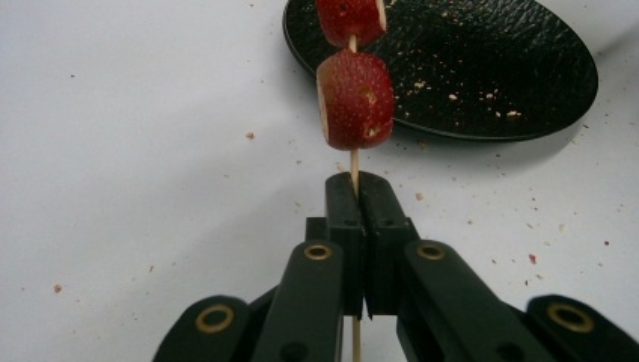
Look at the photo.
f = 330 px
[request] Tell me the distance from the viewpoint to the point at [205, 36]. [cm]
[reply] about 23.5 cm
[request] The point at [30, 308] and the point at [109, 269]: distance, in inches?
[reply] about 1.1 in
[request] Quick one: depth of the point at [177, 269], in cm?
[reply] about 13.8 cm
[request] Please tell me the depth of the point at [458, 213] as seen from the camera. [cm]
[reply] about 16.4 cm
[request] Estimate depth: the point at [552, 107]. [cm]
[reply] about 18.9 cm
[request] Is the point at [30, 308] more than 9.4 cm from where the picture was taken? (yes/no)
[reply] yes
